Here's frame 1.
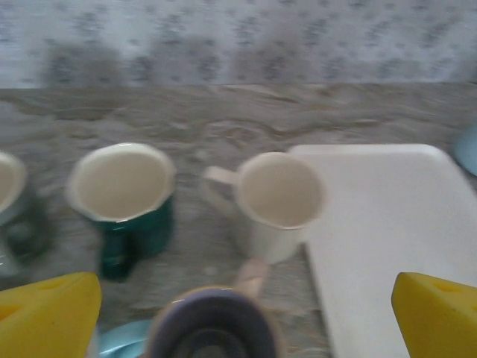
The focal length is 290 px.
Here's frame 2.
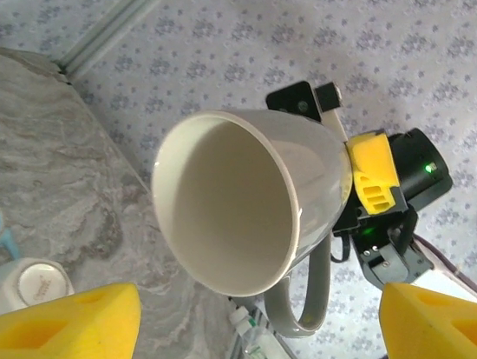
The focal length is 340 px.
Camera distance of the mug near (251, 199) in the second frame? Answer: I'd estimate 7.4 inches.
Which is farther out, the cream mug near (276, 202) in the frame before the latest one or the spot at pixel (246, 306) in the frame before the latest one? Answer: I'd go with the cream mug near (276, 202) in the frame before the latest one.
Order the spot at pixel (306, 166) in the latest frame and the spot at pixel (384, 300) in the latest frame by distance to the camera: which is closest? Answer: Pretty sure it's the spot at pixel (384, 300) in the latest frame.
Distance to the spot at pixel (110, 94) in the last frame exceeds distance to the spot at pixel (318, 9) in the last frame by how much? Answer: My estimate is 5.4 inches.
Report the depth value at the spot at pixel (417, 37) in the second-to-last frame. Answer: Approximately 20.7 inches.
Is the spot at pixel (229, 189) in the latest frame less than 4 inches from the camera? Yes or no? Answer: No
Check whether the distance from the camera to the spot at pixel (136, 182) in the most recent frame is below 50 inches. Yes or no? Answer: Yes
